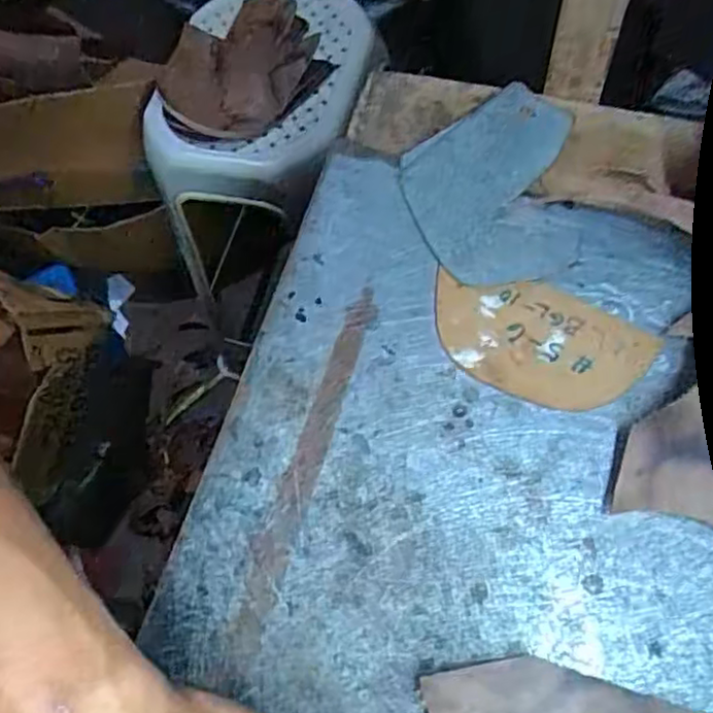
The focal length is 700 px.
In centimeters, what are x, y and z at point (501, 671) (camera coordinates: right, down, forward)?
(7.0, 15.2, 33.8)

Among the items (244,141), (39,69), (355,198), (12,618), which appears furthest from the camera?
(39,69)

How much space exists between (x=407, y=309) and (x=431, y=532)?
13.1 centimetres

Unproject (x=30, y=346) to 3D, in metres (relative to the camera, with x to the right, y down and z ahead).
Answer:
(-0.499, -0.015, 1.069)

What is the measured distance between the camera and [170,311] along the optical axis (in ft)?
4.806

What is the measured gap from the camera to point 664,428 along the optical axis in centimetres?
35.9

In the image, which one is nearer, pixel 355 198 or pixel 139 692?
pixel 139 692

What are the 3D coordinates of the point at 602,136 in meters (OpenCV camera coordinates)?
(0.161, -0.144, 0.458)

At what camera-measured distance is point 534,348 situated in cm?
40.5

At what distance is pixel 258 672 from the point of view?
34.7 centimetres

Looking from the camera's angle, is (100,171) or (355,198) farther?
(100,171)

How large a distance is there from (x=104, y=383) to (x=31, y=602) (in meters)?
1.225

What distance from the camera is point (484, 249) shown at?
42.6cm

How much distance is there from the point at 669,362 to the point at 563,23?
0.224 meters

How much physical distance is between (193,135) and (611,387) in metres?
0.650

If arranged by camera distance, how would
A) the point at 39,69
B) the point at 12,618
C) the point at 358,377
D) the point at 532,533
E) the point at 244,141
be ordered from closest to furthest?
1. the point at 12,618
2. the point at 532,533
3. the point at 358,377
4. the point at 244,141
5. the point at 39,69

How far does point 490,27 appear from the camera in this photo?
42.87 inches

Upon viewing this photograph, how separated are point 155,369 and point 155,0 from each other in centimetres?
67.0

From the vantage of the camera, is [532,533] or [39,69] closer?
[532,533]

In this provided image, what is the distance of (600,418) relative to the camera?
1.266 ft

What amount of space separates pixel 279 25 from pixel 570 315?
65.0cm

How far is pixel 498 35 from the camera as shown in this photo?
1.104 meters

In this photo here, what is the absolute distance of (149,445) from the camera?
1362mm
